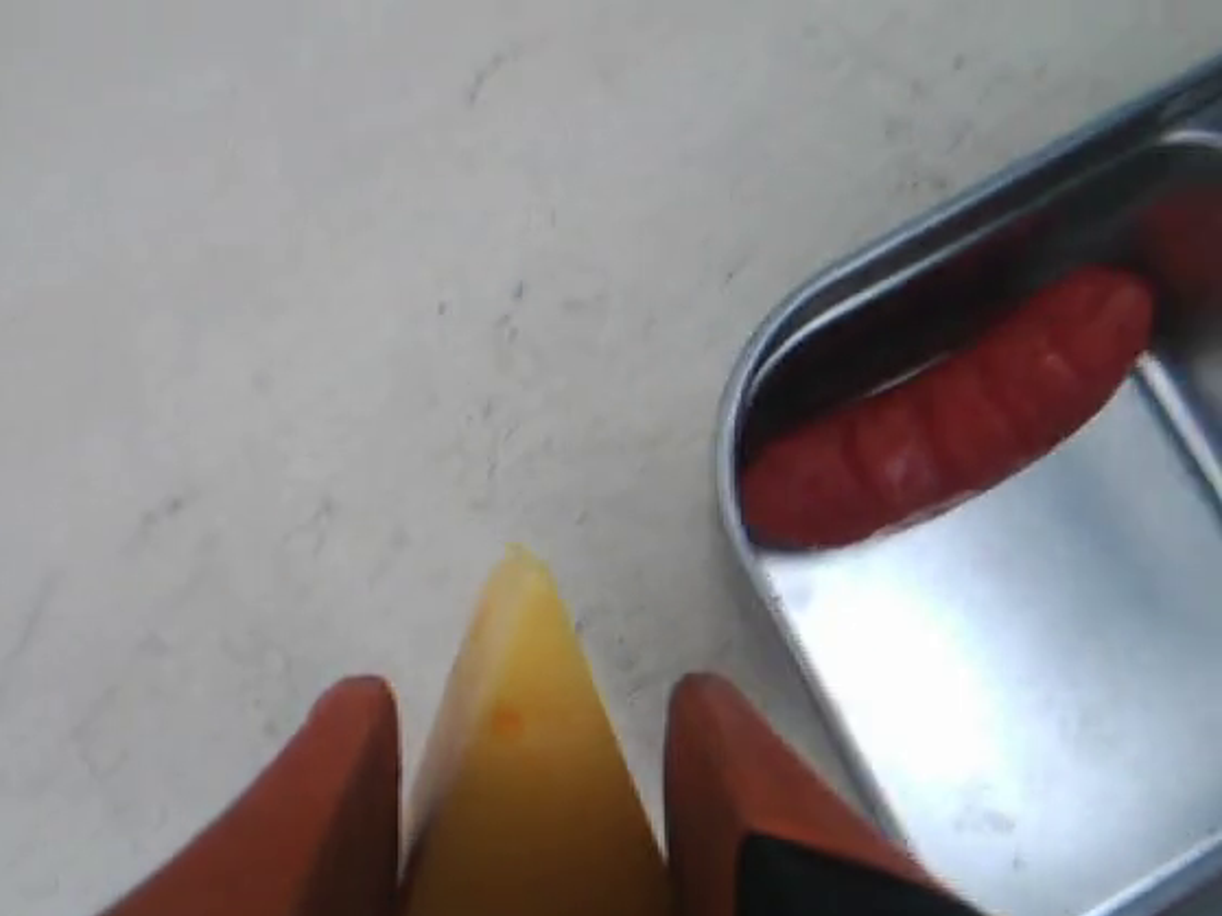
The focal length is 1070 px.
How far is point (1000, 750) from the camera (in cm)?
22.7
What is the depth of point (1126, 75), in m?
0.254
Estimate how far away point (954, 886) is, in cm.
22.3
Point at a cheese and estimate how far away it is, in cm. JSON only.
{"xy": [534, 855], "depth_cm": 10.9}
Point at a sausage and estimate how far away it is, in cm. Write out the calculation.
Location: (938, 418)
Edges: (925, 370), (992, 488)
Size in the image = √((992 − 925)² + (488 − 370)²) = 136 px
Physical size ≈ 2.7 cm
Depth = focal length × physical size ÷ size in the image = 1070 × 2.7 ÷ 136 = 21.2 cm
